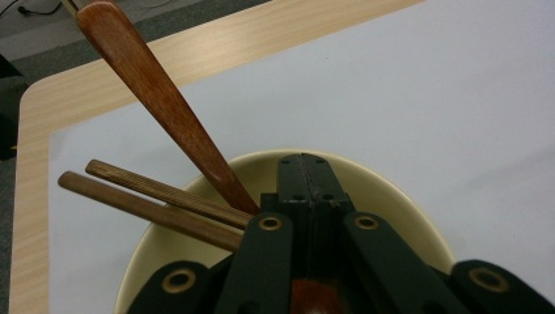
am i right that pixel 355,122 is further from camera than the wooden spoon seen at 149,85 yes
am i right that pixel 162,132 is further from camera than pixel 262,241 yes
am i right that pixel 528,122 is further from camera than pixel 156,292 yes
am i right that pixel 378,249 is further from camera than pixel 237,41 no
Q: distance between the wooden spoon seen at 149,85 and pixel 528,122, in millimetres? 237
How far would I have to move to get from pixel 262,241 to pixel 355,122 in a straight line, in millimetres? 160
